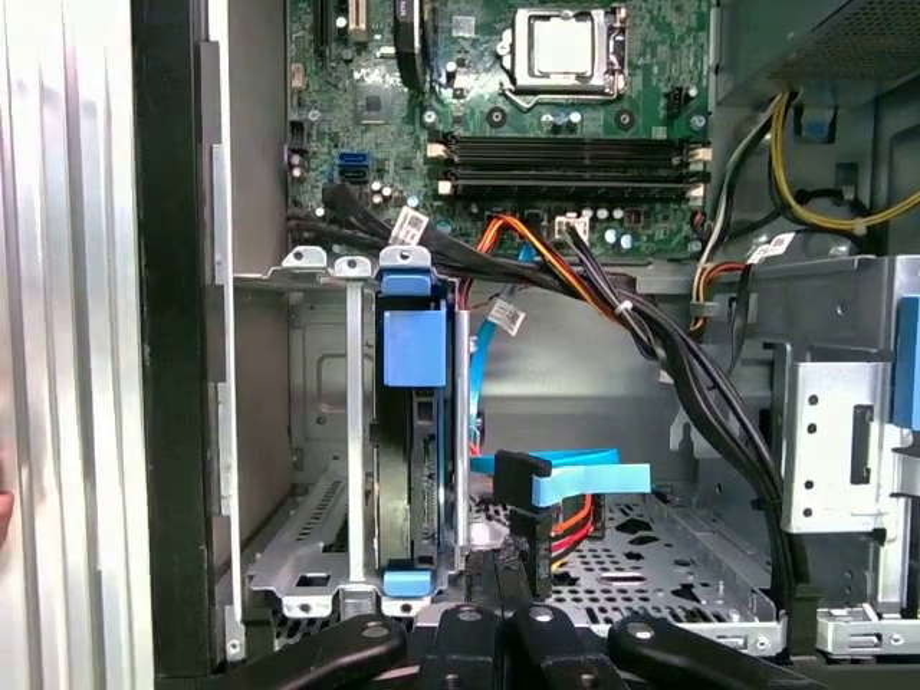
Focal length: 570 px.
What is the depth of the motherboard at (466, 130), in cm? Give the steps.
Physical span: about 24.1 cm
Endpoints: (289, 130), (706, 130)
Apparent span = 706 - 289 = 417 px
Depth = focal length * physical span / apparent span = 570 * 24.1 / 417 = 32.9 cm
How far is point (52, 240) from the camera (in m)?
0.343
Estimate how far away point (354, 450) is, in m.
0.201
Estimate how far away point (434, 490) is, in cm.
20.8
